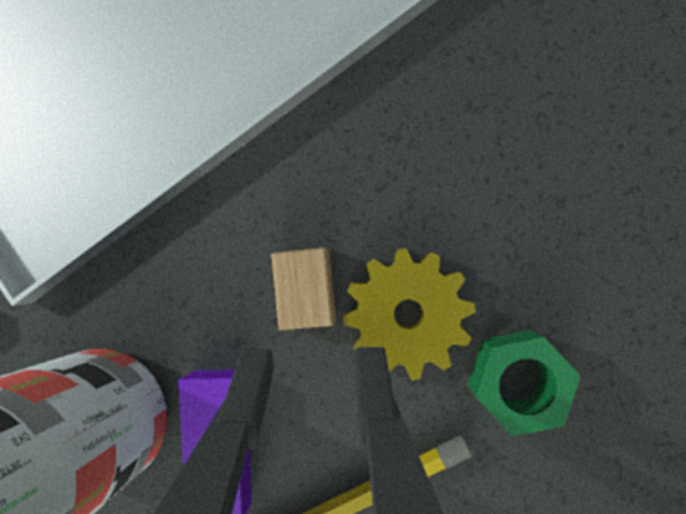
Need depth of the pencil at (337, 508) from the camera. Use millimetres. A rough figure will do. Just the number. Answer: 214
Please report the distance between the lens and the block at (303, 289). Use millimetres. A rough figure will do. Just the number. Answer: 210
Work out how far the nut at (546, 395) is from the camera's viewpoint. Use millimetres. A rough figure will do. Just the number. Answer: 204
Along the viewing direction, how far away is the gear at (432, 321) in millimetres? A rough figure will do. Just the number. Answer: 210
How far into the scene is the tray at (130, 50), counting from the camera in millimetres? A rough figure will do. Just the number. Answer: 231
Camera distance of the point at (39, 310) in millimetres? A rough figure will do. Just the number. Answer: 238
